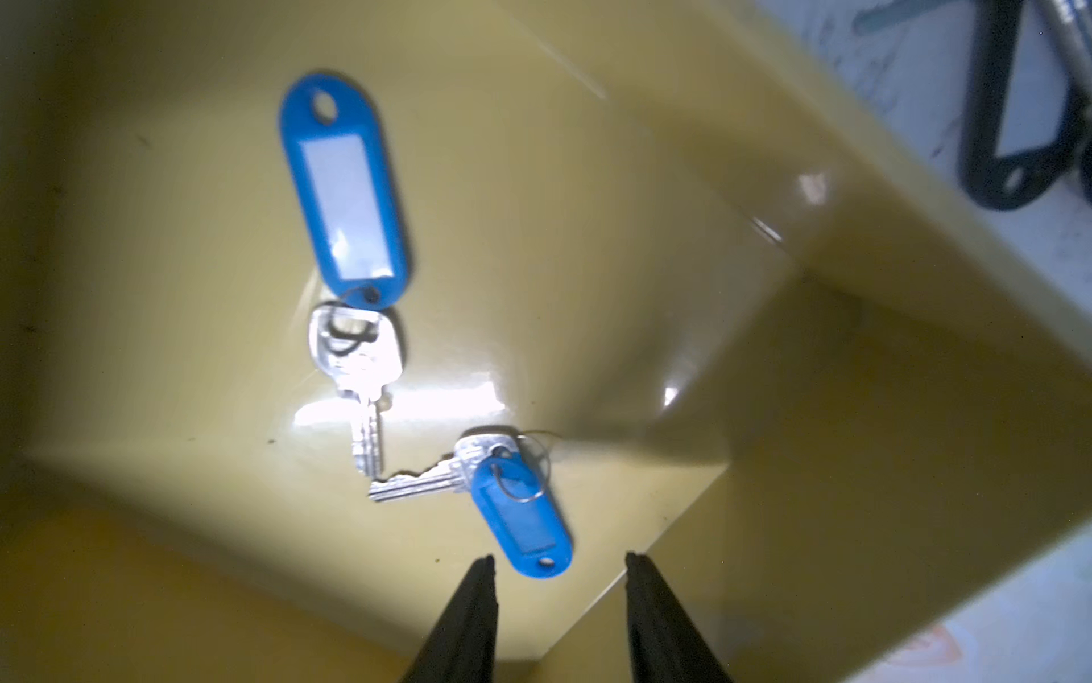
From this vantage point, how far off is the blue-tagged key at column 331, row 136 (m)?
About 0.086 metres.

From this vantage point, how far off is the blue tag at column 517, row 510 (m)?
About 0.123 metres.

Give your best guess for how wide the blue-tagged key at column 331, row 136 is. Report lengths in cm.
The blue-tagged key at column 331, row 136: about 2.2 centimetres.

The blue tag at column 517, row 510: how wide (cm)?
I'd put it at 2.2 centimetres.

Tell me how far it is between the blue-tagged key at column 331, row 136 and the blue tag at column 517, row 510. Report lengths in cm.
Around 10.7 centimetres.

